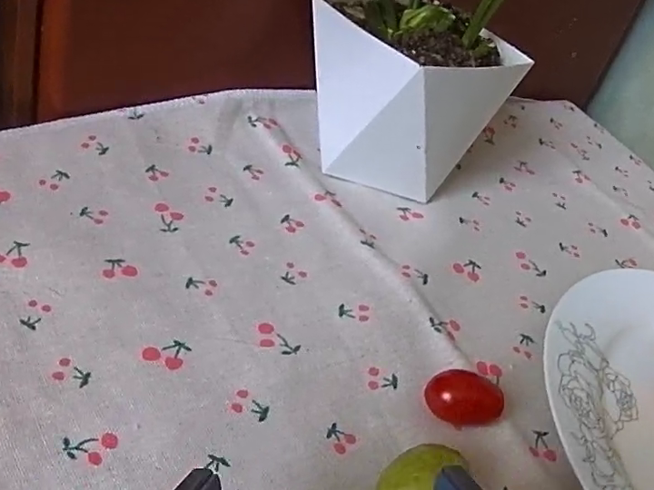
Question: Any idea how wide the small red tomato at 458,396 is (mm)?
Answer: 20

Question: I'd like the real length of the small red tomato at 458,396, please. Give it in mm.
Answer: 30

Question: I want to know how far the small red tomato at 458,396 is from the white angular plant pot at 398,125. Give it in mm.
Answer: 133

